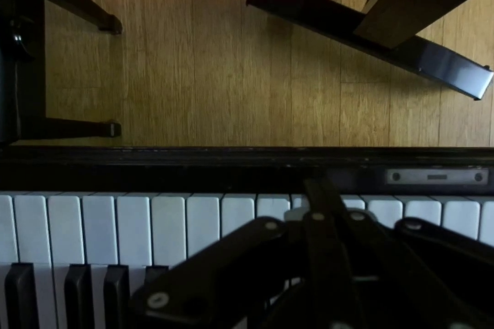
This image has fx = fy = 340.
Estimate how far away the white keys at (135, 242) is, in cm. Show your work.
True span ≈ 2.2 cm
Edges: (118, 244), (150, 242)
Span in the image = sqrt((150 - 118)^2 + (244 - 242)^2) = 32 px
Depth = focal length * true span / span in the image = 340 * 2.2 / 32 = 23.4 cm
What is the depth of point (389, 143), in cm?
93.9
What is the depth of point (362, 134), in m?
0.94
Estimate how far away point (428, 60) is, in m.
0.78
